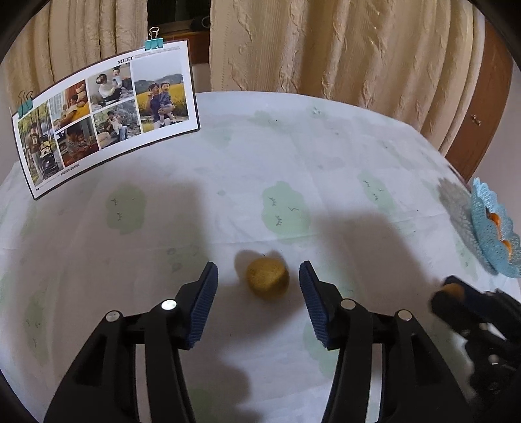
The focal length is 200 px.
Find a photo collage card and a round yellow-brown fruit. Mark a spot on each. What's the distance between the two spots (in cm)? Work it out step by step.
Photo collage card: at (131, 100), depth ≈ 19.0 cm
Round yellow-brown fruit: at (266, 275), depth ≈ 11.7 cm
Offset across the image ≈ 25.2 cm
Depth offset = 19.0 - 11.7 = 7.3 cm
Distance = √(offset across the image² + depth offset²) = √(25.2² + 7.3²) = 26.2 cm
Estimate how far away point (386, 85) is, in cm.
54.8
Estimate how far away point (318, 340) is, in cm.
10.7
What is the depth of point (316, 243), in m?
0.157
